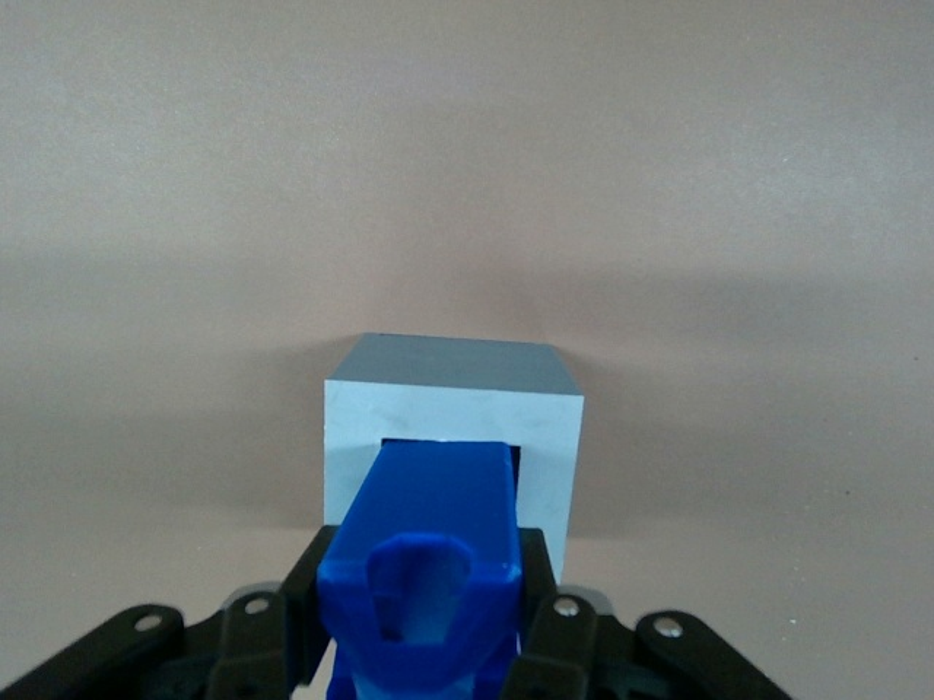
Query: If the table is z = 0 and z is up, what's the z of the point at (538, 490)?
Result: 7.8 cm
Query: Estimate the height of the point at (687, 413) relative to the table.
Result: 0.0 cm
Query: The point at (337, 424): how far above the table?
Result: 8.2 cm
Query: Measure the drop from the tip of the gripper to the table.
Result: 12.6 cm
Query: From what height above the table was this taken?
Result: 26.6 cm
